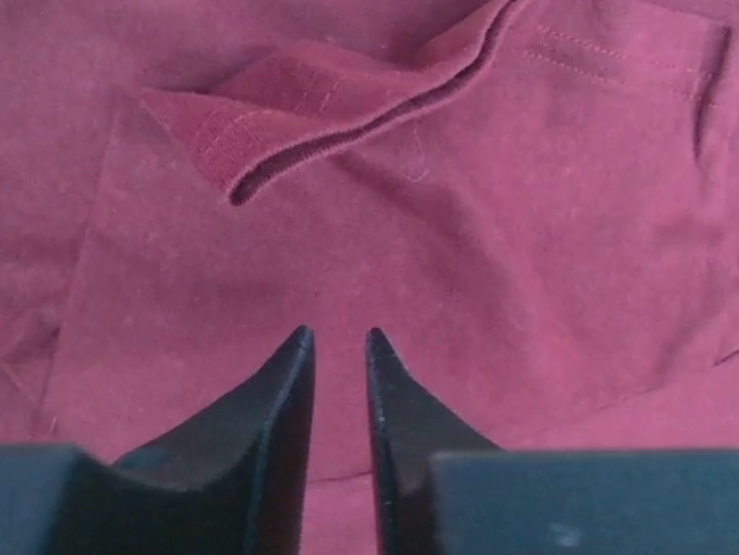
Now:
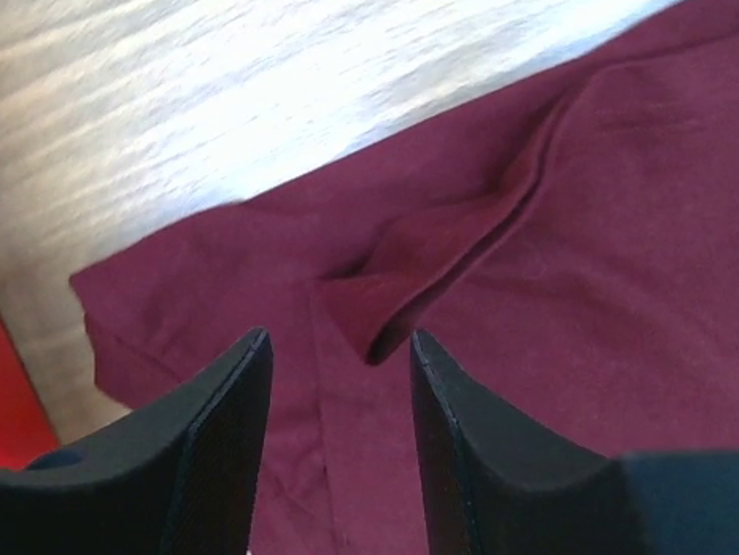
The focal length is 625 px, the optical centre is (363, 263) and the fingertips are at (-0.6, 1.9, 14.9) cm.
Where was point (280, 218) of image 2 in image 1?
out of view
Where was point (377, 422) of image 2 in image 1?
[152, 290]
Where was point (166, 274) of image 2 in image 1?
out of view
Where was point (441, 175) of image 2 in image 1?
[345, 16]
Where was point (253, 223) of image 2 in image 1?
out of view
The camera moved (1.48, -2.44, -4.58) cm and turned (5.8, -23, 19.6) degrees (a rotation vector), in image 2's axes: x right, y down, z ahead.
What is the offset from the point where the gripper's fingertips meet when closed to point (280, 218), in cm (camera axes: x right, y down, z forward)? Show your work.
Same point in image 1: out of view, so can't triangulate
Depth ≈ 20.7 cm
Right of the camera = (x - centre x) * depth / focal length = (280 - 363) * 20.7 / 625 = -2.7 cm
Down from the camera = (y - centre y) * depth / focal length = (218 - 263) * 20.7 / 625 = -1.5 cm
From the fingertips = (right, down, depth) - fingertips = (-2.7, -1.5, 20.7) - (-0.6, 1.9, 14.9) = (-2.1, -3.4, 5.8) cm
Between the fingers? no
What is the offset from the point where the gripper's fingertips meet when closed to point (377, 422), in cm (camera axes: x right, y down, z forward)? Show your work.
Same point in image 1: (152, 290)
Lens distortion: small
Corrected for the turn = (152, 290) rotated by (-5.8, 23, -19.6) degrees = (436, 376)
Shift in x = 436 - 377 = 59 px
Pixels from centre = 436 - 363 = 73 px
Depth = (focal length * move right - pixels from centre * move ahead) / shift = (625 * 1.48 - 73 * (-4.58)) / 59 = (925 - (-334.34)) / 59 = 1259.34 / 59 = 21.3 cm
Right of the camera = (x - centre x) * depth / focal length = (377 - 363) * 21.3 / 625 = 0.5 cm
Down from the camera = (y - centre y) * depth / focal length = (422 - 263) * 21.3 / 625 = 5.4 cm
From the fingertips = (right, down, depth) - fingertips = (0.5, 5.4, 21.3) - (-0.6, 1.9, 14.9) = (1.1, 3.5, 6.4) cm
Between the fingers? no
